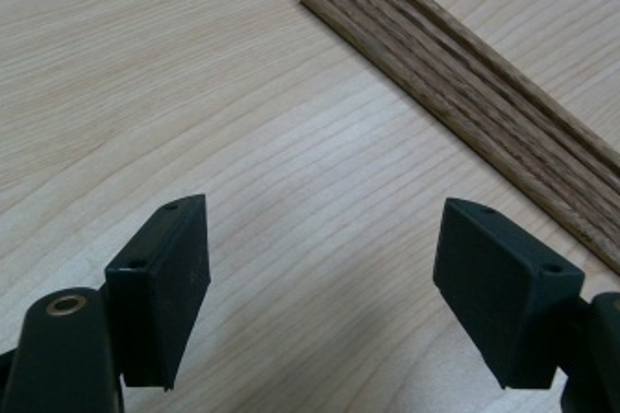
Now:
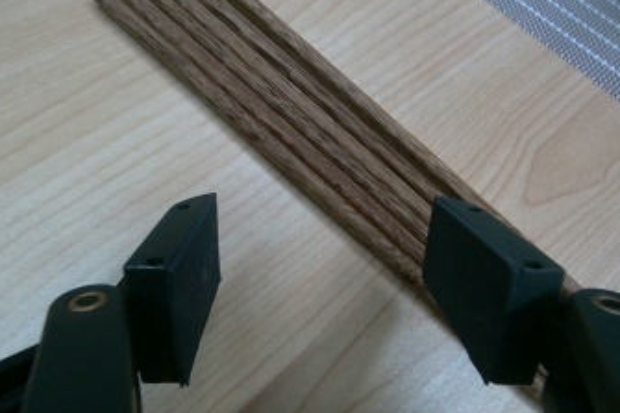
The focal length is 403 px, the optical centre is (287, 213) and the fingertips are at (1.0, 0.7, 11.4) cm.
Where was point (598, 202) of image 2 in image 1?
out of view
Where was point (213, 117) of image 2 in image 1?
[404, 96]
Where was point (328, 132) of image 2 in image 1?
[506, 114]
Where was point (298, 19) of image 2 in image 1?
[467, 20]
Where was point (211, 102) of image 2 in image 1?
[406, 84]
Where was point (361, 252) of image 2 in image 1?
[539, 214]
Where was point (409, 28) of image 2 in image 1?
[566, 32]
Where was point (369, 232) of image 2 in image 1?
[549, 195]
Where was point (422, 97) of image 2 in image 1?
[582, 91]
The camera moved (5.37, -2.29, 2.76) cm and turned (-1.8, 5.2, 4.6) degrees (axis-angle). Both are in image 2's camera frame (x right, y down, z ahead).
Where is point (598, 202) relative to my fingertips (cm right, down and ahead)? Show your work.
Same point in image 1: out of view, so can't triangulate
Depth by eye ~ 13.6 cm
Right of the camera = (x - centre x) * depth / focal length = (598 - 287) * 13.6 / 403 = 10.5 cm
Down from the camera = (y - centre y) * depth / focal length = (202 - 213) * 13.6 / 403 = -0.4 cm
Offset = (right, down, depth) - fingertips = (10.5, -0.4, 13.6) - (1.0, 0.7, 11.4) = (9.5, -1.1, 2.2) cm
Would the fingertips close on that exact spot? no
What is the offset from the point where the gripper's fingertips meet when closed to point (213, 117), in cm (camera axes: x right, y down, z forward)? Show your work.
Same point in image 1: (404, 96)
Lens distortion: small
Corrected for the turn = (404, 96) rotated by (1.8, -5.2, -4.6) degrees = (356, 77)
Disparity in x = 356 - 213 = 143 px
Pixels from centre = 356 - 287 = 69 px
Depth = (focal length * move right - pixels from centre * move ahead) / disparity = (403 * 5.37 - 69 * 2.76) / 143 = (2164.11 - 190.44) / 143 = 1973.67 / 143 = 13.8 cm
Right of the camera = (x - centre x) * depth / focal length = (213 - 287) * 13.8 / 403 = -2.5 cm
Down from the camera = (y - centre y) * depth / focal length = (117 - 213) * 13.8 / 403 = -3.3 cm
Offset = (right, down, depth) - fingertips = (-2.5, -3.3, 13.8) - (1.0, 0.7, 11.4) = (-3.5, -4.0, 2.4) cm
Would the fingertips close on that exact spot? no
